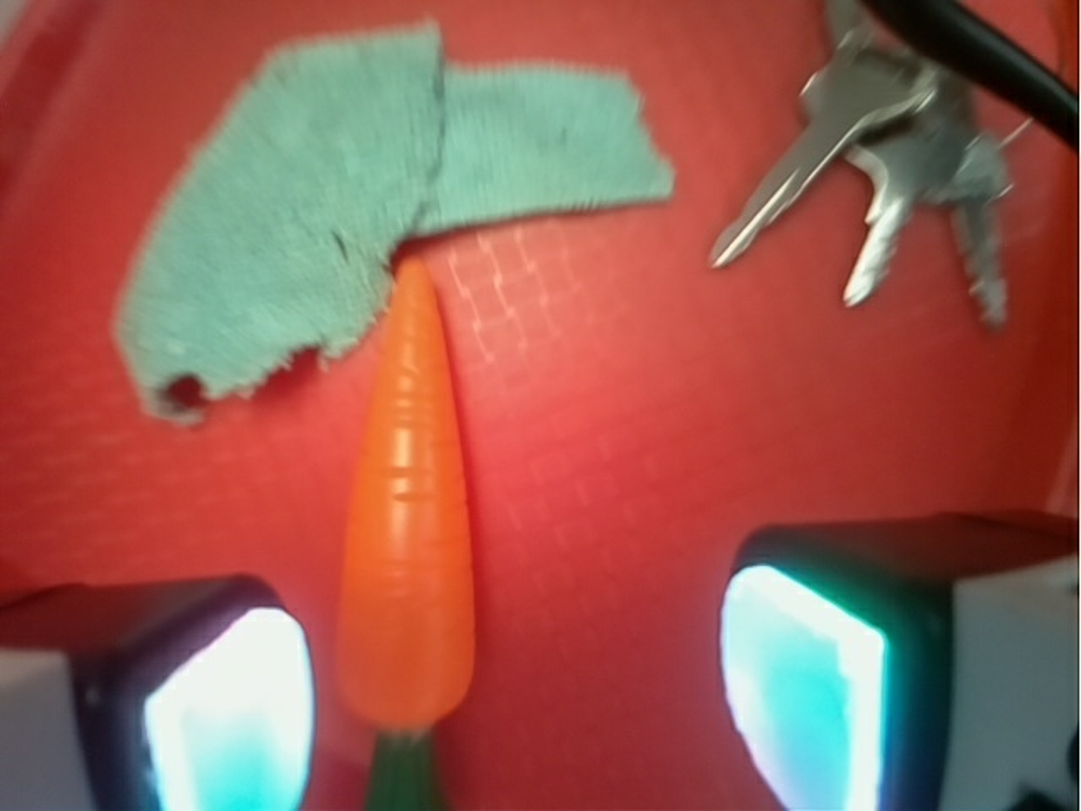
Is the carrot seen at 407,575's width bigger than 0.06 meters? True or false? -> false
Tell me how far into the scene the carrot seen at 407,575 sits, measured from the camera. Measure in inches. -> Close to 4.4 inches.
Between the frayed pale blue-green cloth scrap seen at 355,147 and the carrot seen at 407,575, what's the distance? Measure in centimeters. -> Approximately 9.2 centimeters.
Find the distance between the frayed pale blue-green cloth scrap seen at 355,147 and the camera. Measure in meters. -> About 0.119 meters from the camera.
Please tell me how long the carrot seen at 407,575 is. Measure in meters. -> Around 0.098 meters long.
